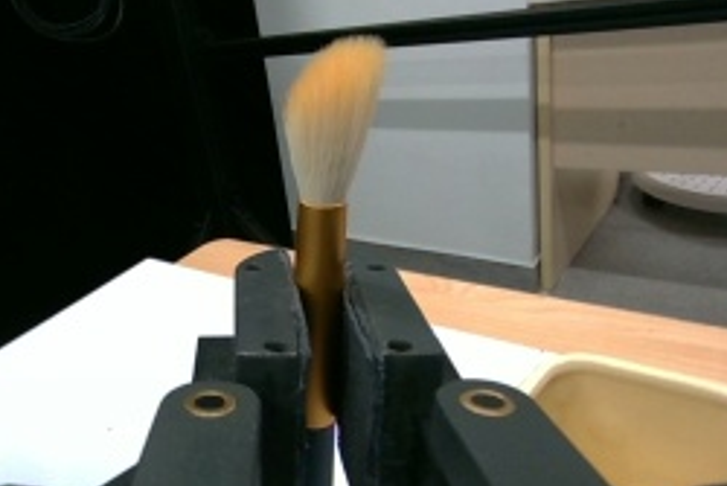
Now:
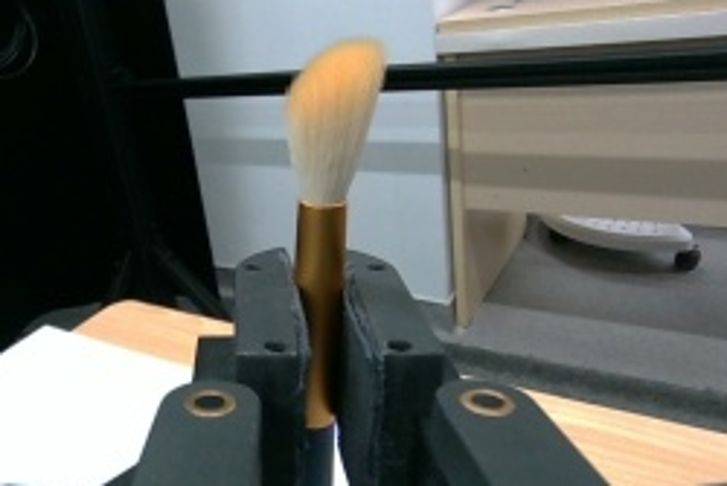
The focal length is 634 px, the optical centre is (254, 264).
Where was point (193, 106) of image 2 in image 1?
[273, 64]
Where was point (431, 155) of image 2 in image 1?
[520, 112]
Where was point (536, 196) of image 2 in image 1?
[633, 153]
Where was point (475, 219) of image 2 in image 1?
[564, 179]
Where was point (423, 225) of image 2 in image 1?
[508, 185]
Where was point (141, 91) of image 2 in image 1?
[223, 51]
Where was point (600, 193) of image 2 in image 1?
[705, 148]
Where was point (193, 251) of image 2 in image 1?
[272, 212]
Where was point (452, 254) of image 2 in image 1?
[538, 215]
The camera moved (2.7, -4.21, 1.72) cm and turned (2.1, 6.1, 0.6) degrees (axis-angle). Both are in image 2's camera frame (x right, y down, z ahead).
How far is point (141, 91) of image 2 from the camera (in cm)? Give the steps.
Same point in image 1: (223, 51)
Lens distortion: small
With the camera's turn undone = (223, 51) rotated by (-2.1, -6.1, -0.6) degrees = (153, 75)
Disparity in y = 75 - 91 = -16 px
Pixels from centre = 75 - 264 = -189 px
Depth = (focal length * move down - pixels from centre * move ahead) / disparity = (634 * (-4.21) - (-189) * 1.72) / (-16) = (-2669.14 - (-325.08)) / (-16) = -2344.06 / (-16) = 146.5 cm
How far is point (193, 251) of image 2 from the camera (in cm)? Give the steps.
Same point in image 1: (272, 212)
Lens distortion: small
With the camera's turn undone = (272, 212) rotated by (-2.1, -6.1, -0.6) degrees = (204, 235)
Disparity in y = 235 - 251 = -16 px
Pixels from centre = 235 - 264 = -29 px
Depth = (focal length * move down - pixels from centre * move ahead) / disparity = (634 * (-4.21) - (-29) * 1.72) / (-16) = (-2669.14 - (-49.88)) / (-16) = -2619.26 / (-16) = 163.7 cm
